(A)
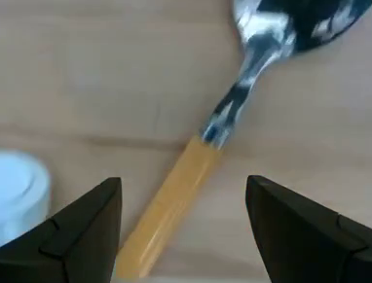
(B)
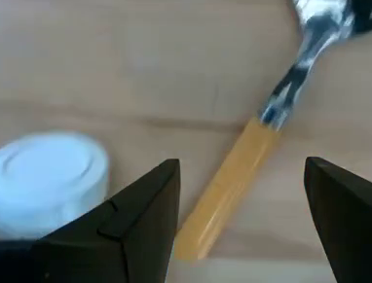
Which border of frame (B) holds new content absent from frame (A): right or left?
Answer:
Left
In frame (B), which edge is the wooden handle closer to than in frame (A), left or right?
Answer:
Right
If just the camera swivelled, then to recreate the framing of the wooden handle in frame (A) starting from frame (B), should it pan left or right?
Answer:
Right
